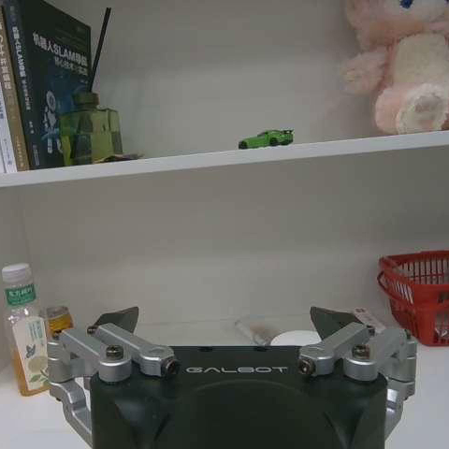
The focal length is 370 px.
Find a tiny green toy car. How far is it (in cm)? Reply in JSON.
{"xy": [272, 137], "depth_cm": 51.6}
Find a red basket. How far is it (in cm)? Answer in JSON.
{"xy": [439, 303], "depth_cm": 57.5}
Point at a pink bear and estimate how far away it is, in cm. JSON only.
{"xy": [415, 65], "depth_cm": 54.8}
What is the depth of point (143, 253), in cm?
76.8
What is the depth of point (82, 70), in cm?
67.5
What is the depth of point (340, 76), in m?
0.582
